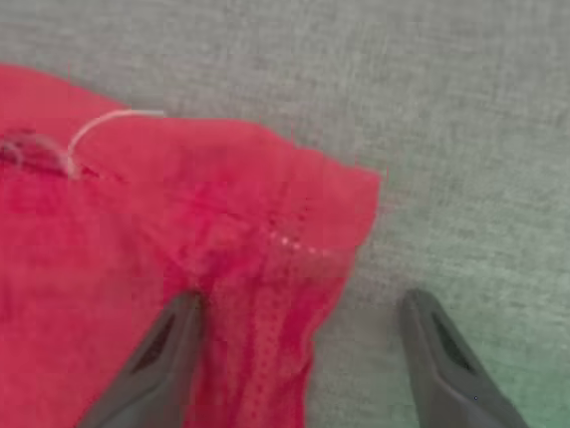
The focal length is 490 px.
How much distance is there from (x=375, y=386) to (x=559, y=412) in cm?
3.7

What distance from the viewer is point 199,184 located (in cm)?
10.3

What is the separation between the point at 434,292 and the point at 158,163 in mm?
65

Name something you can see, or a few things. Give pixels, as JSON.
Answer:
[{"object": "loose white thread", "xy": [111, 115]}]

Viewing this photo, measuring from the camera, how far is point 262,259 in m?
0.098

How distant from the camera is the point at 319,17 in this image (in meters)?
0.124

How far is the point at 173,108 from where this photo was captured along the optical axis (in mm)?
119

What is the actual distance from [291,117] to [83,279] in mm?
59

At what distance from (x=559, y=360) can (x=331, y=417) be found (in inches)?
1.90

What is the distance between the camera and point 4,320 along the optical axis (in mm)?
102

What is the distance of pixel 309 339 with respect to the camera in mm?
100

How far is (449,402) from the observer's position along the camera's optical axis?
7.9 centimetres

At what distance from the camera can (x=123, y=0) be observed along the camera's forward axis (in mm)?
129

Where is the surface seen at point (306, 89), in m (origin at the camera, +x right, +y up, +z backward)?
(0.005, 0.030, -0.118)

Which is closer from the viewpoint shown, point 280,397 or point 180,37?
point 280,397

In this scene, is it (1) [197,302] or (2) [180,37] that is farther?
(2) [180,37]

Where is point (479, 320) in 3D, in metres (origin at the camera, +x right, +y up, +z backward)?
(0.041, -0.022, -0.102)
